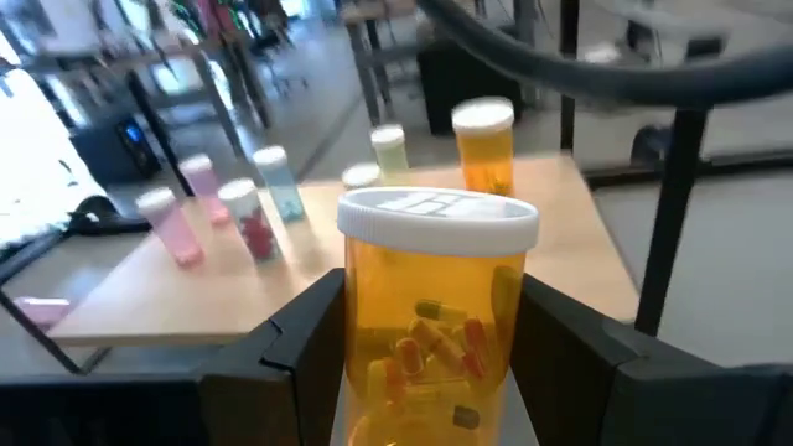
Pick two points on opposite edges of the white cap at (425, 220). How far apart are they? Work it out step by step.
Actual size: about 4.1 cm
Edge pixels: (337, 214), (537, 228)
Size in pixels = sqrt((537 - 337)^2 + (228 - 214)^2) = 200 px
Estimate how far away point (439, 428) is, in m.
0.085
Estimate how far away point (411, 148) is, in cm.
245.6
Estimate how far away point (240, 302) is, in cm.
28.9
